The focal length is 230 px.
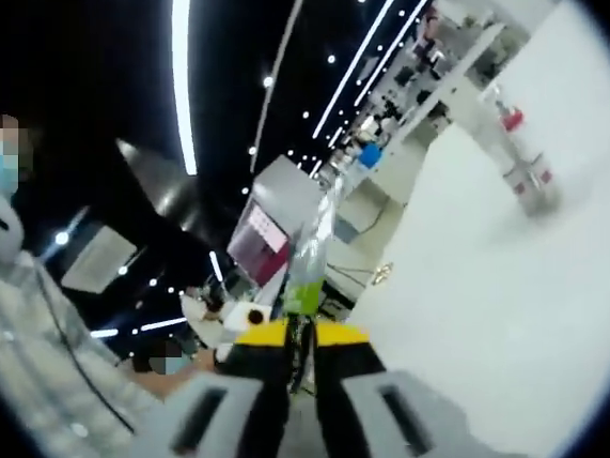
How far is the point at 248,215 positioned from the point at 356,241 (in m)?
3.533

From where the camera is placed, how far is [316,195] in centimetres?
505.5

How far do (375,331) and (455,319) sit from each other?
0.609 ft

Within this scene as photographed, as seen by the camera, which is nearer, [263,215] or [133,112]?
[263,215]

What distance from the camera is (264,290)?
0.791 metres

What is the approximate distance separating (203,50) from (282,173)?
11.791 ft

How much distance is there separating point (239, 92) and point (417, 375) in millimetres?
3364

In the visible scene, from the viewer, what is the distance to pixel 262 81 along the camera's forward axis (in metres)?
2.782

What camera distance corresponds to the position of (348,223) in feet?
13.963

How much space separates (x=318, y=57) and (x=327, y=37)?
1.469ft

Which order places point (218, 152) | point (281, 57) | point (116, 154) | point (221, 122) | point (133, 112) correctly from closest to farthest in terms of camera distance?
point (133, 112), point (116, 154), point (281, 57), point (221, 122), point (218, 152)

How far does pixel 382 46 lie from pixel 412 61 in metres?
1.062

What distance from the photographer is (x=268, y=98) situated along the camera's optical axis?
3.033m

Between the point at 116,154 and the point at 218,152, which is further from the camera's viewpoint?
the point at 218,152

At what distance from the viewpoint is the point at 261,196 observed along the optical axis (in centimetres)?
514.8

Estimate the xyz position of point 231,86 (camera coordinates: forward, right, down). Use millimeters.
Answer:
(2407, -974, -1880)

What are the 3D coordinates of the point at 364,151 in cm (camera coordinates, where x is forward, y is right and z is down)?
(301.2, 86.6, -111.1)

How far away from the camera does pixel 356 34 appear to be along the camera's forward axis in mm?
3235

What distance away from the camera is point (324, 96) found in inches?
187.50

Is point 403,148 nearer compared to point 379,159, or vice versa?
point 403,148

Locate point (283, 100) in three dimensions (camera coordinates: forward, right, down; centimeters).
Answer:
(371.7, -39.9, -242.8)

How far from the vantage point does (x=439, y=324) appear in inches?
10.14

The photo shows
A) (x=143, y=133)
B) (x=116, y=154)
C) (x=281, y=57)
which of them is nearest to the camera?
(x=116, y=154)
